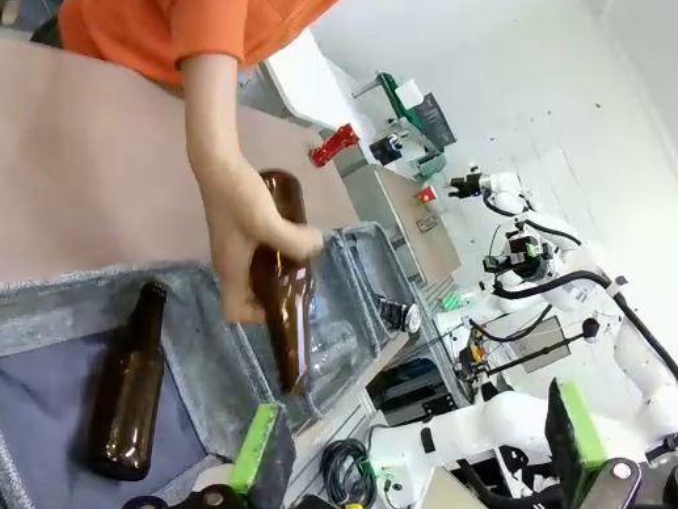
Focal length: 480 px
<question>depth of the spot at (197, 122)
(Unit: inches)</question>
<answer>Approximately 14.8 in.</answer>
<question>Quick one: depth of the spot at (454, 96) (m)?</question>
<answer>Approximately 3.412 m.</answer>
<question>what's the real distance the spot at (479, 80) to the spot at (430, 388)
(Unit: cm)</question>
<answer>Approximately 228.3 cm.</answer>
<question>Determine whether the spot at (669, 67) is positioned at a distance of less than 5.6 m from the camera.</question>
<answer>Yes.</answer>
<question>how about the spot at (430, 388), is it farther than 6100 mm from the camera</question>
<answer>No.</answer>
